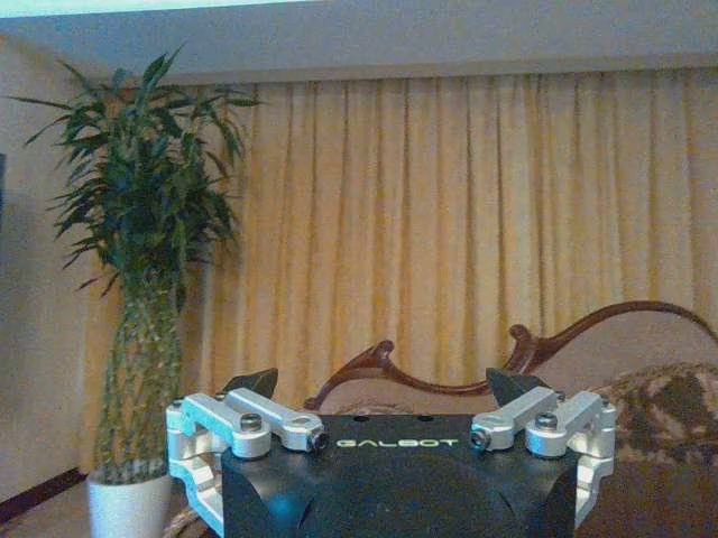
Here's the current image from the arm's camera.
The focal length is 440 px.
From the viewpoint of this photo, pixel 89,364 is 8.4 feet away.
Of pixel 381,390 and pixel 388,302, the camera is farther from pixel 388,302.
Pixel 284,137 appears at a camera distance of 8.4 feet.
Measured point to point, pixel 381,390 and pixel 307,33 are 5.3 feet apart.
